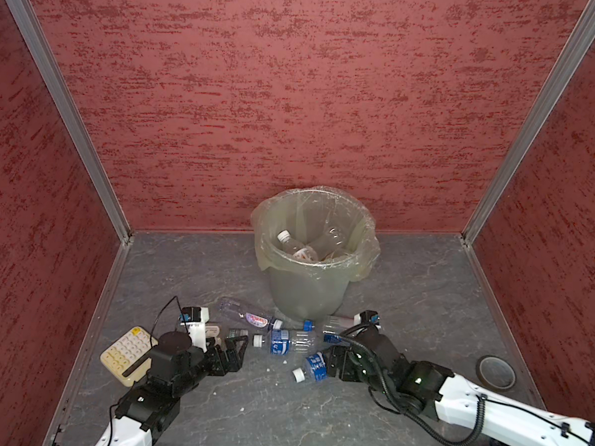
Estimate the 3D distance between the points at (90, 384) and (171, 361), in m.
0.458
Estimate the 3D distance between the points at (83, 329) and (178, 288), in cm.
28.9
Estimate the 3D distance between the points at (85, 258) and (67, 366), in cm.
29.9
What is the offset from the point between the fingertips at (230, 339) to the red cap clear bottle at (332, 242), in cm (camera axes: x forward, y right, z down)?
14.6, 25.1, -23.0
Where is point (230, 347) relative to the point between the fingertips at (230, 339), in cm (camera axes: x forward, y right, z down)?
-9.5, 1.4, -0.2
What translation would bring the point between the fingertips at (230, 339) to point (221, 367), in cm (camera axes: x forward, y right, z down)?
-10.4, -0.3, 3.5
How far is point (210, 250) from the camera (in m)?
1.199
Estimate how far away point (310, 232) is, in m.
1.033
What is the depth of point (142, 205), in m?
1.193
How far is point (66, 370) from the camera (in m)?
0.957
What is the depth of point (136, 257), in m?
1.177
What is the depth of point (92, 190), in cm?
109.3
